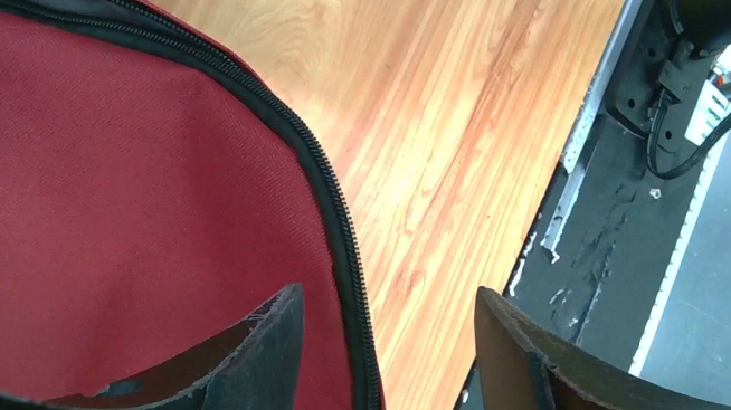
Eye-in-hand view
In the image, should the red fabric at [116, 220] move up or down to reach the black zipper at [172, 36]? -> Up
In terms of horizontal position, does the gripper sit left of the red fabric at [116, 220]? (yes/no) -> No
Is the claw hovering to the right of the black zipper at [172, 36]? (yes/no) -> Yes
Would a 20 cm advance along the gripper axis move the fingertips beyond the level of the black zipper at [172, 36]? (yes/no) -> Yes
